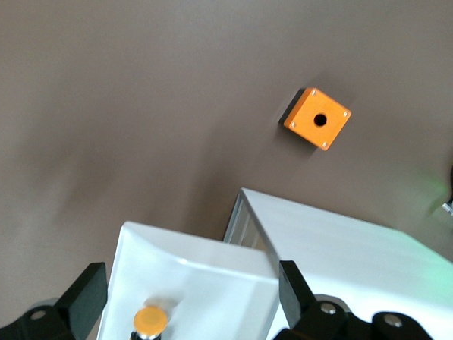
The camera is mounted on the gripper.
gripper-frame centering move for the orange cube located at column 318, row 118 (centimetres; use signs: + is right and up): 18.6, 8.9
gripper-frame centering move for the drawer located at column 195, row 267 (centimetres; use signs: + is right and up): -0.4, -5.8
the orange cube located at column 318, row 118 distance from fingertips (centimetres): 38.3
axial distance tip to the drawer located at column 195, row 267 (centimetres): 11.3
